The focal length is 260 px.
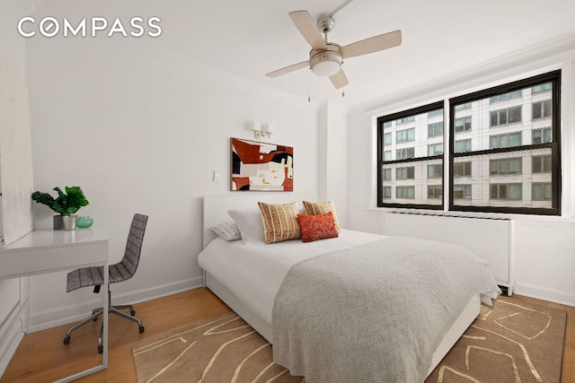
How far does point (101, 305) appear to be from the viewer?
7.78 feet

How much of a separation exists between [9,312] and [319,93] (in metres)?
3.82

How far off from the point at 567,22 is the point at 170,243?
4.18 meters

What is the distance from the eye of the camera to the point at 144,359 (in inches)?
68.3

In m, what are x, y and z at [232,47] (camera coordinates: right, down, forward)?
(-0.54, -1.42, 2.57)

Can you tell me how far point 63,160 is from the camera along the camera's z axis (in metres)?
2.21

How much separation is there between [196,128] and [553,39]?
3.66 m

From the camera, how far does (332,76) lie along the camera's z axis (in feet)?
7.79

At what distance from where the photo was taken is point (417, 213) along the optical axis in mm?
3504

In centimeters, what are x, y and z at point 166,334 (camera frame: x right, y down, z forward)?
(-94, 111, 203)

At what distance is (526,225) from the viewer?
2.77 metres

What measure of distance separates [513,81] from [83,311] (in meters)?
4.94

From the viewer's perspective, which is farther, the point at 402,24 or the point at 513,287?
the point at 513,287

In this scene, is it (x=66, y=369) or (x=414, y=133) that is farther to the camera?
(x=414, y=133)

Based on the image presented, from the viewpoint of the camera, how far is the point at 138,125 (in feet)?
8.41

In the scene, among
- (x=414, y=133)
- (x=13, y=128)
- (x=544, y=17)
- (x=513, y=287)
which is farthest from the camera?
(x=414, y=133)

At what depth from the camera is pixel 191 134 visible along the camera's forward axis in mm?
2902

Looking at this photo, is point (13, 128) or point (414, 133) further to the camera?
point (414, 133)

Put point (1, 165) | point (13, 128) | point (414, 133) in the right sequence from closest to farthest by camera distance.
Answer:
point (1, 165) → point (13, 128) → point (414, 133)

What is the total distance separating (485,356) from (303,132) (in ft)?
10.5

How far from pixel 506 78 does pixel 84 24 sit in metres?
4.20

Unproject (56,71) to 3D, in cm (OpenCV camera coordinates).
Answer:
(-194, -101, 219)

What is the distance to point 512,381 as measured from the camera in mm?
1533
